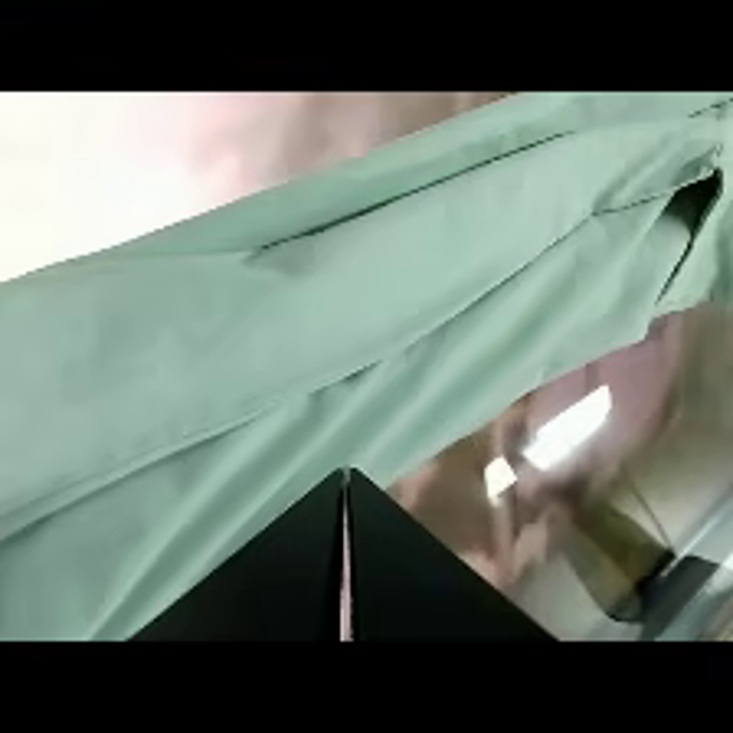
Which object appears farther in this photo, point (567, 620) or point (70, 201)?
point (567, 620)

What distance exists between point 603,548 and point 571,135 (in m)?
0.27

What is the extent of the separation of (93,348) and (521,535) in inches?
11.28

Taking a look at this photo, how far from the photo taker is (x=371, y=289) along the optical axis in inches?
12.09

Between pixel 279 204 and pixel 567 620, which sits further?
pixel 567 620

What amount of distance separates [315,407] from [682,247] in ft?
0.94

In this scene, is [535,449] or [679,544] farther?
[679,544]

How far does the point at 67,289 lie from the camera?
0.769 feet

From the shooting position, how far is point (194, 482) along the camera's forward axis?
279 millimetres

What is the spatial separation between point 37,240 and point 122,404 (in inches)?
2.23

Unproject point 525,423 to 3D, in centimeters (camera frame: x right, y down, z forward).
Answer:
(9.8, 2.4, 42.1)

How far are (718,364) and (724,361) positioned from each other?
0.01m

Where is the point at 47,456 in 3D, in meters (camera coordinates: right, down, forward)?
(-0.090, 0.024, 0.240)

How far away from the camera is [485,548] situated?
1.384ft

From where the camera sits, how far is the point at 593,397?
463mm

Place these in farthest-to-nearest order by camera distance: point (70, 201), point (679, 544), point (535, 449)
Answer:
1. point (679, 544)
2. point (535, 449)
3. point (70, 201)

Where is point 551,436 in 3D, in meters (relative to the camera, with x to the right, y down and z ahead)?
(0.118, 0.032, 0.441)

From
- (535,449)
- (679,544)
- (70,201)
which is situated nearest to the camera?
(70,201)

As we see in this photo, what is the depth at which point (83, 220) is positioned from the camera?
236 millimetres

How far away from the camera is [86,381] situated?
24.2 cm

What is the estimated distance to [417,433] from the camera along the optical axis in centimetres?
35.5

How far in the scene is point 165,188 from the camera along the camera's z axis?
252 millimetres

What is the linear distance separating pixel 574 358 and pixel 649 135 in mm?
125
